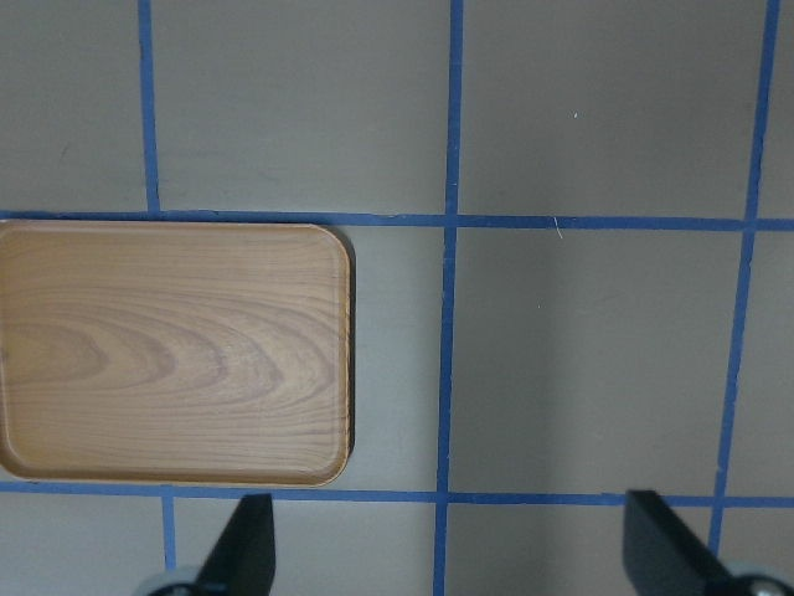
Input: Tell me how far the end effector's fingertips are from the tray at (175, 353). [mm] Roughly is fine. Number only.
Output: 380
